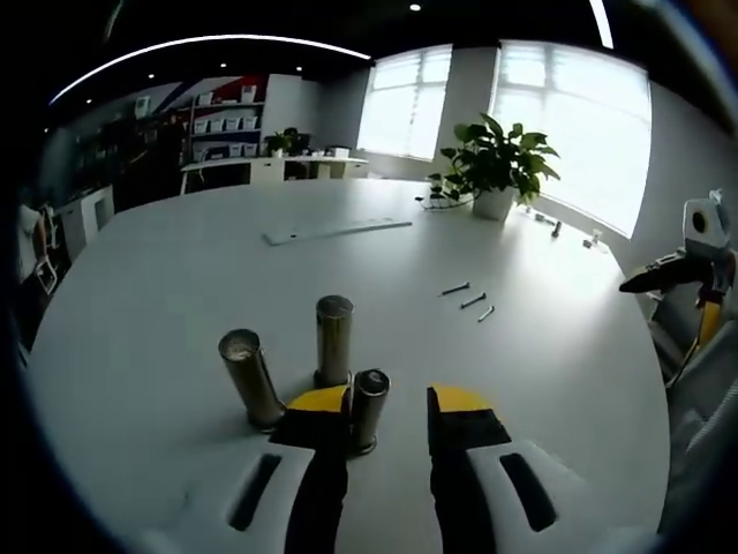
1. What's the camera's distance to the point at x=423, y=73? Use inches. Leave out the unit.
97.1
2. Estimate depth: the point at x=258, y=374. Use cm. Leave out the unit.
9.3
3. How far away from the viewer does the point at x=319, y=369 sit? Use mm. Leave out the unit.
143
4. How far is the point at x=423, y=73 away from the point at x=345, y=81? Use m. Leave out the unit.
2.029
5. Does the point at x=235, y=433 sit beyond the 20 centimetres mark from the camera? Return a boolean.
false
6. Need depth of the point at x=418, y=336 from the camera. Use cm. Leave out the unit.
20.8
